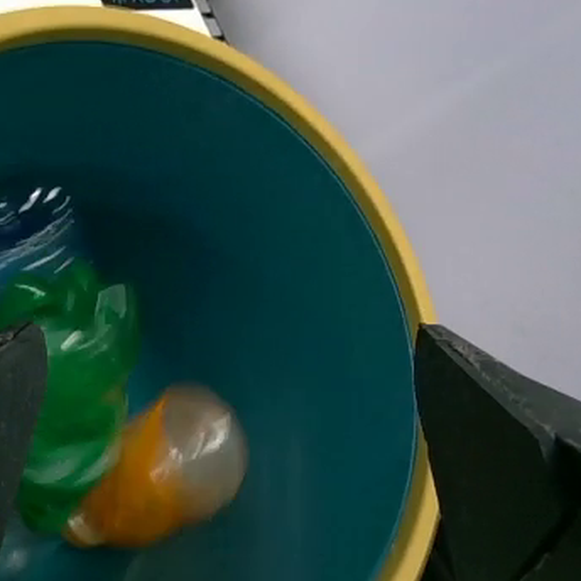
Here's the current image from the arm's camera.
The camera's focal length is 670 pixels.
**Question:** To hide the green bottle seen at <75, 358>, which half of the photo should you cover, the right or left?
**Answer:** left

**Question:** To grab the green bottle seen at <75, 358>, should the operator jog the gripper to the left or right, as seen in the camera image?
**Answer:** left

